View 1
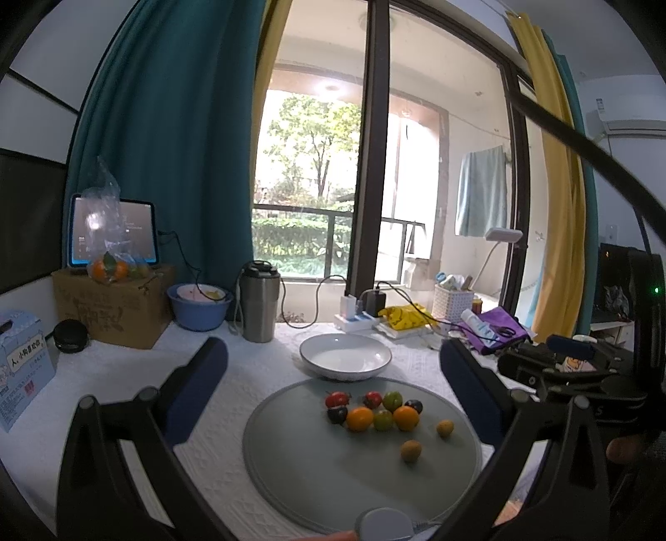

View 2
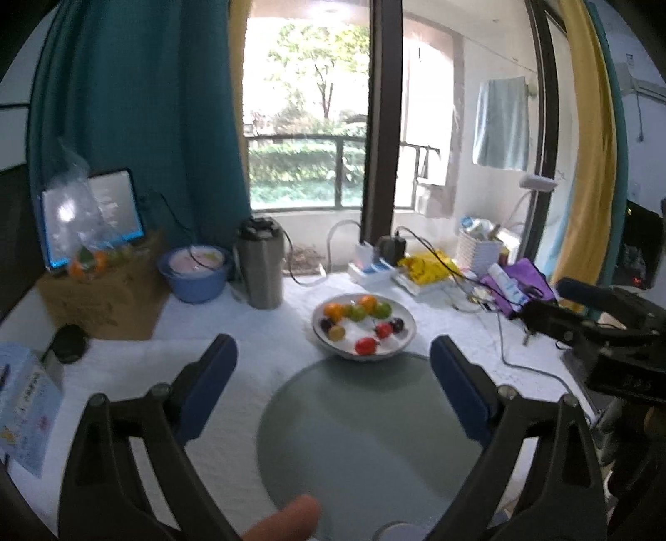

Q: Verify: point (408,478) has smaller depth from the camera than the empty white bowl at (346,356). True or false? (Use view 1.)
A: true
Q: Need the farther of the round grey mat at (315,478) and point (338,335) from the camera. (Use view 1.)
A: point (338,335)
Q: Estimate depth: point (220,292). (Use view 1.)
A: 58.4 cm
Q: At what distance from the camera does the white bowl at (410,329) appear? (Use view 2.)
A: 41.2 cm
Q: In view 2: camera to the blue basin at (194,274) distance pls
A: 43.3 cm
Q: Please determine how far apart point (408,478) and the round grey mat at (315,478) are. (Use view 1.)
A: 10.4 cm
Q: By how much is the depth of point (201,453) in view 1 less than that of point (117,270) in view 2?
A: 10.1 cm
